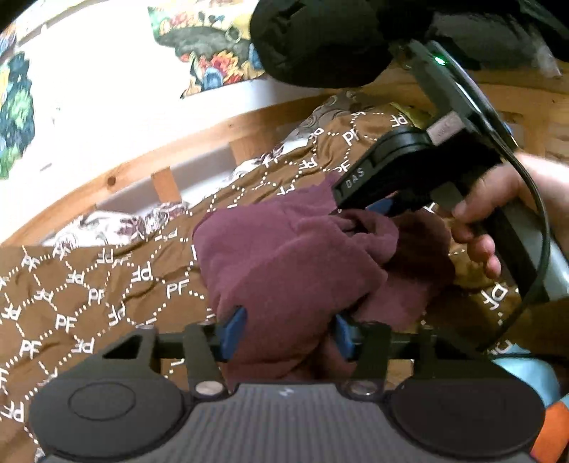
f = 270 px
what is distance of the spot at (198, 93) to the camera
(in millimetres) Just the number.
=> 518
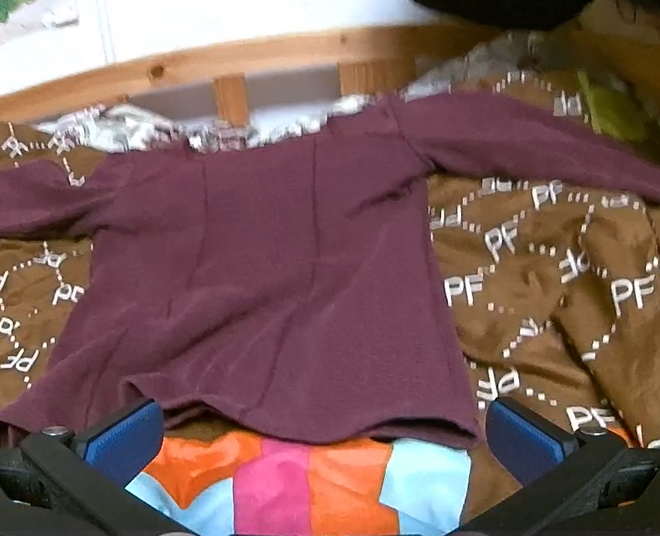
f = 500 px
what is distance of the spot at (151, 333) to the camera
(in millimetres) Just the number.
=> 365
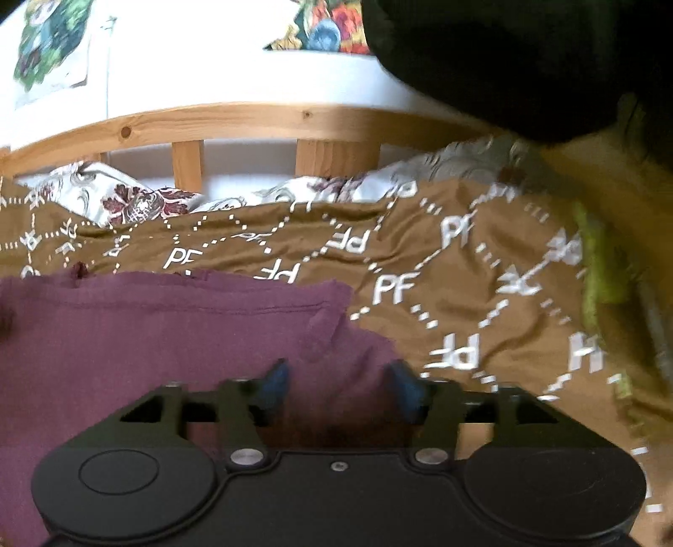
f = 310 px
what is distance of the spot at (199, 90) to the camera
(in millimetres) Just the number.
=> 385
